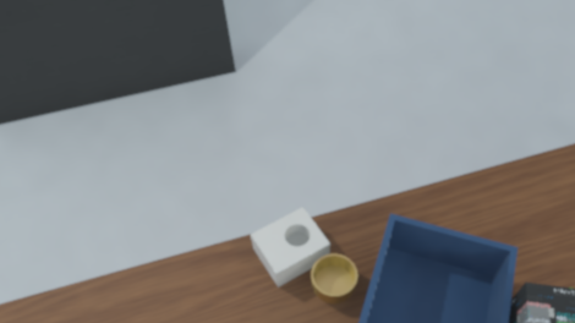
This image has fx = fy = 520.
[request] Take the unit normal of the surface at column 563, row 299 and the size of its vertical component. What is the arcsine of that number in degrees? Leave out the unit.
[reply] 90
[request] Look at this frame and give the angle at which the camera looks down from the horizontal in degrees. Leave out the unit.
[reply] 52
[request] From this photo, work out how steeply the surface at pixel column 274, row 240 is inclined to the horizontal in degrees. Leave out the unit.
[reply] 0
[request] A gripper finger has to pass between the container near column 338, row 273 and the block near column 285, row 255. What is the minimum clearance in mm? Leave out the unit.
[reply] 6
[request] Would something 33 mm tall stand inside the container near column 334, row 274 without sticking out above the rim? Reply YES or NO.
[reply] NO.
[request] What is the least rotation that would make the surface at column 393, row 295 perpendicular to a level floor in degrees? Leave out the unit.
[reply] 90
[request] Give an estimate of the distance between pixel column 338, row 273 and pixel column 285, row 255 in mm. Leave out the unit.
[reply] 71
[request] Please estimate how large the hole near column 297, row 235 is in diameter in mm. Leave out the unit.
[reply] 31
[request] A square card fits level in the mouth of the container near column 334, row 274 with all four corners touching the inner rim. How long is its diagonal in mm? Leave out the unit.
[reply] 49
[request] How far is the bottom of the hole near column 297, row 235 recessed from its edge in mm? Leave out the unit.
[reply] 23
